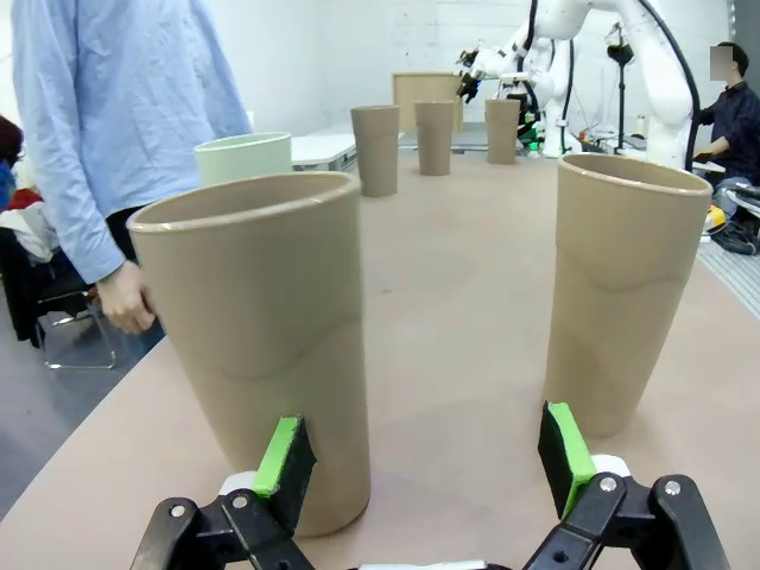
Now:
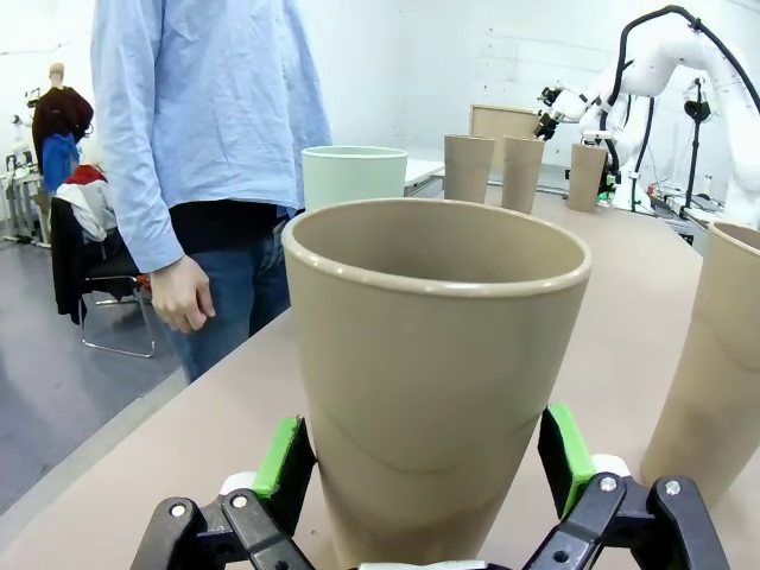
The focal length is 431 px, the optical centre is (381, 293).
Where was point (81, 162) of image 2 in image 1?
[18, 186]
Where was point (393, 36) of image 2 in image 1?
[310, 15]
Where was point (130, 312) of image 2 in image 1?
[86, 328]
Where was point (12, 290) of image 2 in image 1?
out of view
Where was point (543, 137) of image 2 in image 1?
[467, 96]
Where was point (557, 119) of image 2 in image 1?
[478, 77]
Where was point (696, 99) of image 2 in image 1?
[618, 42]
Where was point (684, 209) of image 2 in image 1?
[617, 150]
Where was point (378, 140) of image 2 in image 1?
[306, 120]
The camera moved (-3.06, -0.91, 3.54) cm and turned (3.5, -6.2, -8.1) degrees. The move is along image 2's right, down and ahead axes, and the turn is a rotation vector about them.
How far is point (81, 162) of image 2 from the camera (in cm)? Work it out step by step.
Same point in image 1: (18, 186)
Lens distortion: too large to triangulate
Depth ~ 291.0 cm
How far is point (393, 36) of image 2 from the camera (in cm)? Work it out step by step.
Same point in image 1: (310, 15)
Lens distortion: too large to triangulate
Depth ~ 309.0 cm
